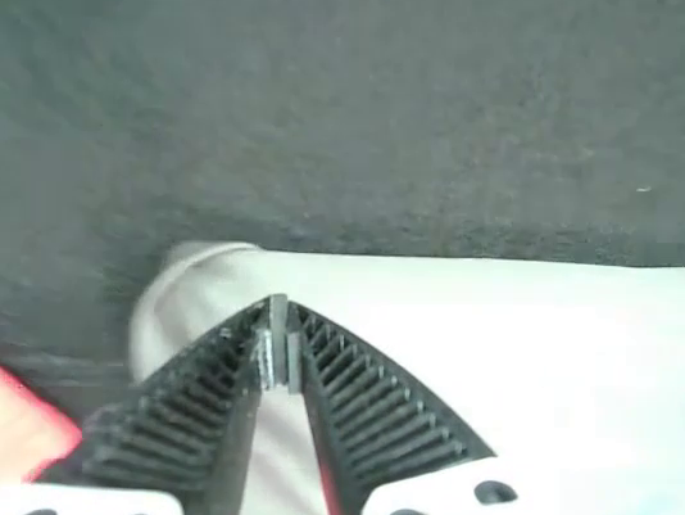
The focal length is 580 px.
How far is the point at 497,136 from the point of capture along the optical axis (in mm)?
172

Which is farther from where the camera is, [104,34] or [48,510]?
[104,34]

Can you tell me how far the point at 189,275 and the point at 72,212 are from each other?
4.1cm

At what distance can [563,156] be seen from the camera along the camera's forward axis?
0.563 ft

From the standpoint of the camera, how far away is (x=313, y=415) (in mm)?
102

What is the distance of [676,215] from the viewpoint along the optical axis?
0.176 meters

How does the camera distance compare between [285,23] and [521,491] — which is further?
[285,23]

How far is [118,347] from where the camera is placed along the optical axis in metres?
0.190

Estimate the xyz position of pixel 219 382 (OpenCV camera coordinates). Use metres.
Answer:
(-0.022, 0.022, 0.105)

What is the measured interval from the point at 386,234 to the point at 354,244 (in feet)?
0.035

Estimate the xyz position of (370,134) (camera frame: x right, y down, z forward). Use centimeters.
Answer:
(0.8, -3.7, 17.4)

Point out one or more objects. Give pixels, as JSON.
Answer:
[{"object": "grey shirt", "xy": [556, 357]}]

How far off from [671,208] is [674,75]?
0.129 feet

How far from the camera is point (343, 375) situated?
106 mm

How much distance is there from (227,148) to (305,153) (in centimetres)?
2.4

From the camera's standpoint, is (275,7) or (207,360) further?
(275,7)

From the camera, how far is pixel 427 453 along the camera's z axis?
3.43 inches

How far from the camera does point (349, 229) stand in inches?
7.11
